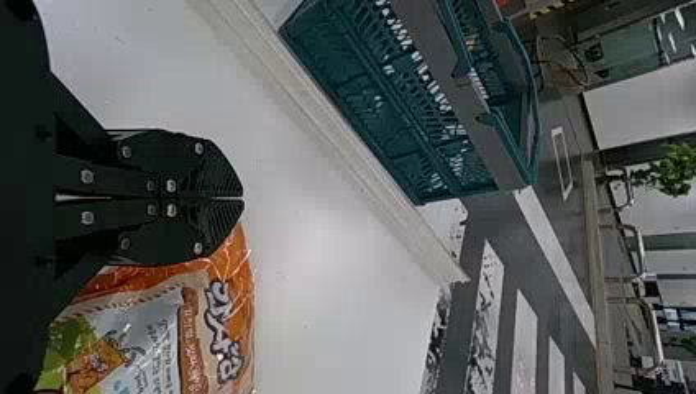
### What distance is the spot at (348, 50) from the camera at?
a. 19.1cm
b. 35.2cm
b

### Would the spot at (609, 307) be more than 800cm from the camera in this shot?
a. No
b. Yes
a

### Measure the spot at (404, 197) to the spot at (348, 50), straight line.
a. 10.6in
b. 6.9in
b

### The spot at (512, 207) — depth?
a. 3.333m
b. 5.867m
a

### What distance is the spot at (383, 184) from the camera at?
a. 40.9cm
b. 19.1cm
a

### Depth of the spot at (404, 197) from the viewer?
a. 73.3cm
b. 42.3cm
b

